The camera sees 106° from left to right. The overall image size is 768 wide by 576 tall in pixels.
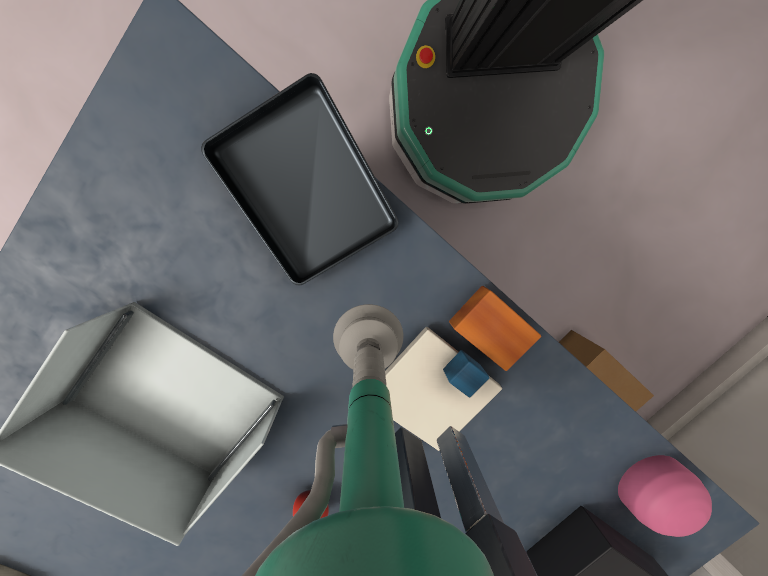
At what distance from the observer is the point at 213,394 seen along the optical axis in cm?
35.5

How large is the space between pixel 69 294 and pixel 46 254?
0.045 meters

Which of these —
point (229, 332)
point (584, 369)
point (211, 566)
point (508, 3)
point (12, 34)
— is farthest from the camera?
point (12, 34)

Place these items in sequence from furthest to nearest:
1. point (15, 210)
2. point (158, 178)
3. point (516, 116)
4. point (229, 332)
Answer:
point (15, 210) > point (516, 116) > point (229, 332) > point (158, 178)

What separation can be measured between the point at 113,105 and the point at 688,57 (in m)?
1.596

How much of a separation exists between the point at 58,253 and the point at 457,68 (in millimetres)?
831

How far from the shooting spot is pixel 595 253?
3.786ft

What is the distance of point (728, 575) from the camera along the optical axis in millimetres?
640

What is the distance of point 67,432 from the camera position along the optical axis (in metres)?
0.318

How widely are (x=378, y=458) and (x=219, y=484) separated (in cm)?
34.6

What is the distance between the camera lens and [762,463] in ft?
3.529

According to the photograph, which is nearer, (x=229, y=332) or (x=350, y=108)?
(x=229, y=332)

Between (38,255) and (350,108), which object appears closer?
(38,255)

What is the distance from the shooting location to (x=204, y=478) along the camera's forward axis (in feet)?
1.226

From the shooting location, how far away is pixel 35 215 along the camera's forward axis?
0.298 metres

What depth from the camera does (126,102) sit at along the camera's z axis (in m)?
0.278

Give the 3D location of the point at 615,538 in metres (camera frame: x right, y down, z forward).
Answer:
(0.346, 0.375, 0.438)

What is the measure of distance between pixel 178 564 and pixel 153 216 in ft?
1.648

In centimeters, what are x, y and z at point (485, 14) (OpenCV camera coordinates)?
(18.3, -49.2, 52.6)

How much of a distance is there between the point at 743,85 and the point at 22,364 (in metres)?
1.985

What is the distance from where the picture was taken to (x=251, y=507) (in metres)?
0.413

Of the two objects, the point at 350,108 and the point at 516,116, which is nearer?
the point at 516,116

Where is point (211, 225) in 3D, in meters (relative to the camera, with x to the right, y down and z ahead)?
(-0.184, -0.067, 0.312)
